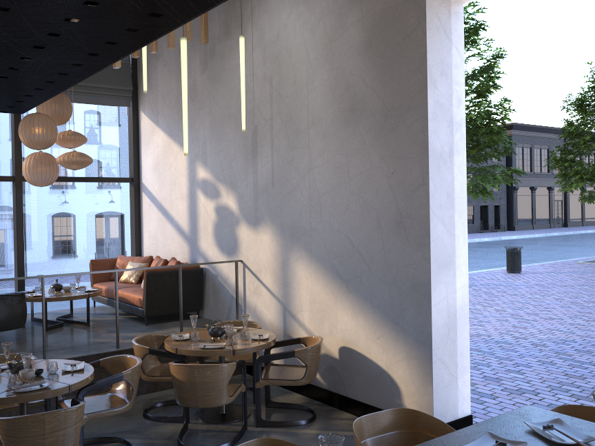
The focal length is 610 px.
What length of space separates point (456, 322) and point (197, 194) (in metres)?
4.33

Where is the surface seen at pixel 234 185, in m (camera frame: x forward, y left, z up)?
(7.68, 0.80, 0.47)

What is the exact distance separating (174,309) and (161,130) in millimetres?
2880

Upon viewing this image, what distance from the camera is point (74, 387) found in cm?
456

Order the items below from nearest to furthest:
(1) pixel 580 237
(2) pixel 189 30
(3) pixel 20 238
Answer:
1. (2) pixel 189 30
2. (3) pixel 20 238
3. (1) pixel 580 237

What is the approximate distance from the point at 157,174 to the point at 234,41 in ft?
9.26

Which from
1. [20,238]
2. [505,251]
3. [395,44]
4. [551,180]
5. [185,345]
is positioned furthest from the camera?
[551,180]

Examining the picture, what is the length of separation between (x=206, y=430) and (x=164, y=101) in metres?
5.31

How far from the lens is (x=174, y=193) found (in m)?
9.05

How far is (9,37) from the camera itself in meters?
0.92

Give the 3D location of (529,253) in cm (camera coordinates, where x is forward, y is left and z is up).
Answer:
(2666, -1008, -131)

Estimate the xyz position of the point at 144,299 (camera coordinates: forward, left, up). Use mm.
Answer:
(7846, 1965, -982)

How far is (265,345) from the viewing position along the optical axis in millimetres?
5796

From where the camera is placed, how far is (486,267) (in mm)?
21037

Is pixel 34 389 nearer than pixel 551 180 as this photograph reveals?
Yes

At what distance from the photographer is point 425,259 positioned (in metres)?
5.22

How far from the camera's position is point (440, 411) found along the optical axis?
526 cm

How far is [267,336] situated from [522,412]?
353 centimetres

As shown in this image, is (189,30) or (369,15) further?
(189,30)

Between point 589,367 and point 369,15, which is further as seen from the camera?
point 589,367

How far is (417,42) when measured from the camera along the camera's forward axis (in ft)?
17.1

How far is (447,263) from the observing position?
531 centimetres

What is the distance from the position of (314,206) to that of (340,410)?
2.08 metres
